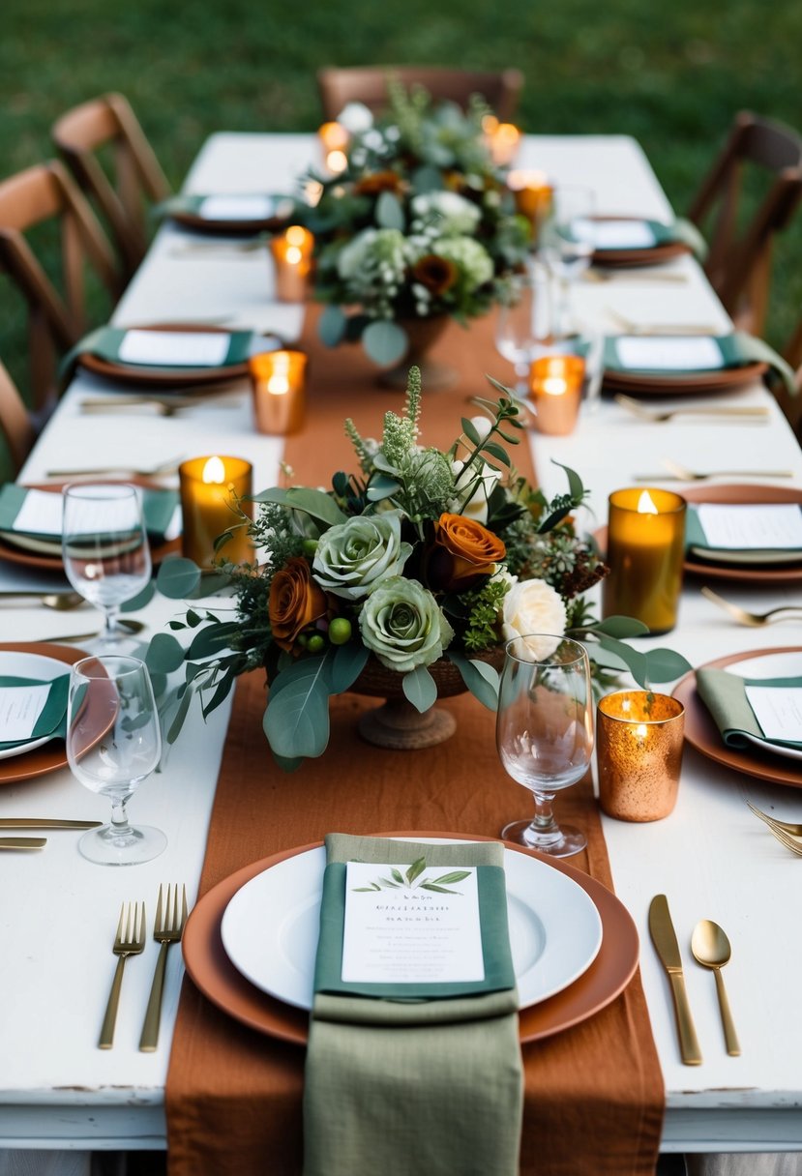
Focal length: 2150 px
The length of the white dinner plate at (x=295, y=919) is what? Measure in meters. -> 0.28m
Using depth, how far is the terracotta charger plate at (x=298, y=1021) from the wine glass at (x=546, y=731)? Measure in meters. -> 0.30m
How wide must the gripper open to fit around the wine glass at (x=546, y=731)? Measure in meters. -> 0.07m
